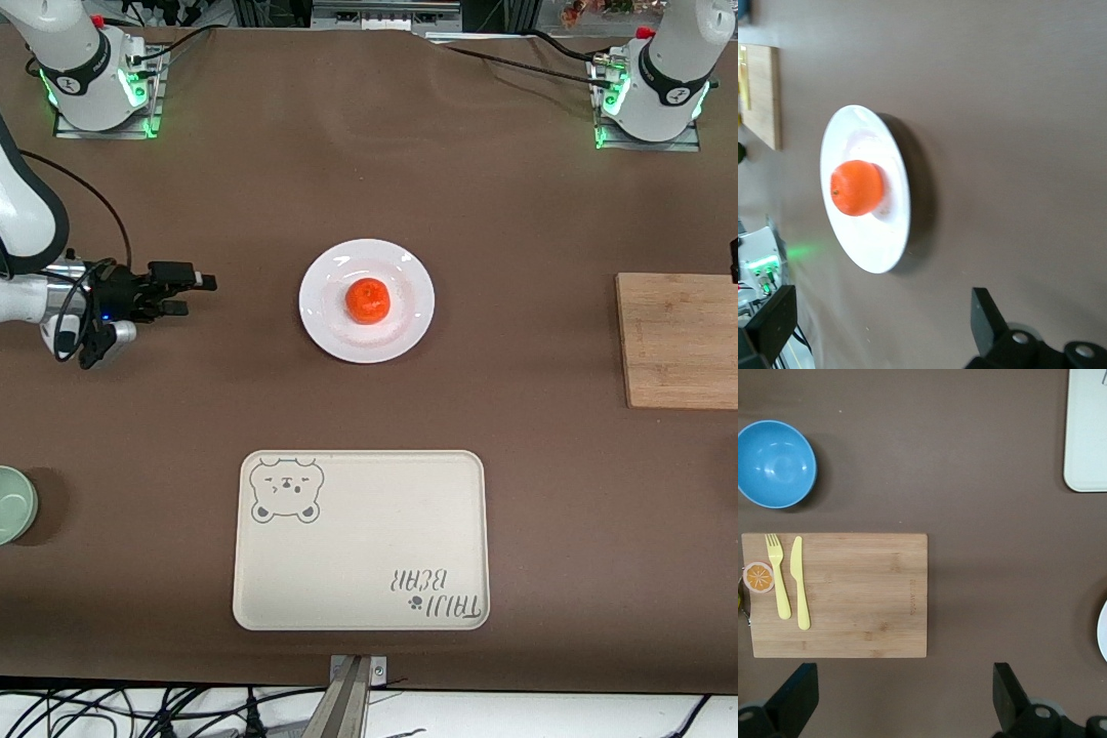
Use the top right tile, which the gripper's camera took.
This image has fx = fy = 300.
[request] How far from the camera would you say the surface at (763,210) is in cm?
[reply] Approximately 97.2 cm.
[request] Which is closer to the camera if you compare the surface at (874,24) and the plate at pixel (865,230)?
[reply] The surface at (874,24).
[request] Quick check: how far is the surface at (769,87) from the plate at pixel (865,230) in cm?
[reply] Approximately 47.1 cm.
[request] What's the camera depth reading for the surface at (789,326) in cm?
[reply] Approximately 13.7 cm.
[request] What's the camera's distance to the surface at (769,87) in cm?
[reply] Approximately 67.6 cm.
